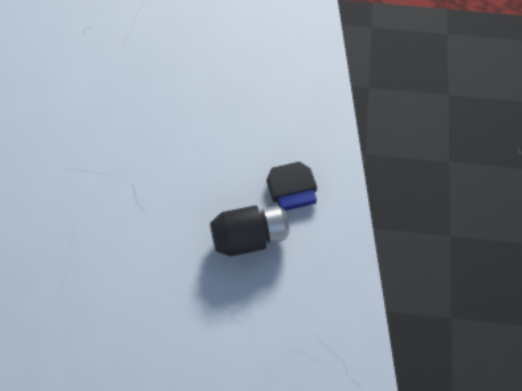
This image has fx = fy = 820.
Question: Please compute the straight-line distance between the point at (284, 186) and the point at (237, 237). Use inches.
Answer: 1.9

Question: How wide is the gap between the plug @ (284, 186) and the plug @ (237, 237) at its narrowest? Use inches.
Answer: 0.2

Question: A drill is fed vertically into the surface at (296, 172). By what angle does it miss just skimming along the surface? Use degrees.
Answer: 86

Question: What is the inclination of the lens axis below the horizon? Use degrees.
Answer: 60

